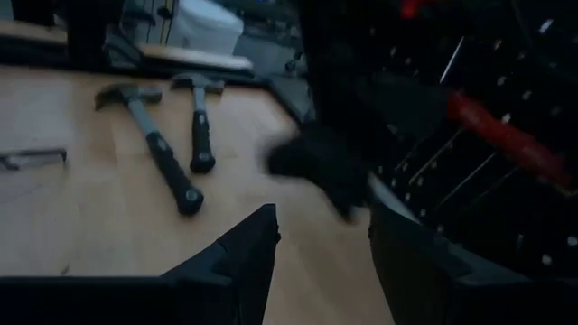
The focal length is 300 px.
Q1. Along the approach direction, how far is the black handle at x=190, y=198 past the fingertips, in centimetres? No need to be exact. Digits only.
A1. 21

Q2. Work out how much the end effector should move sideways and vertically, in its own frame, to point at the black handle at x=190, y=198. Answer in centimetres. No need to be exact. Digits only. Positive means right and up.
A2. (-13, -10)

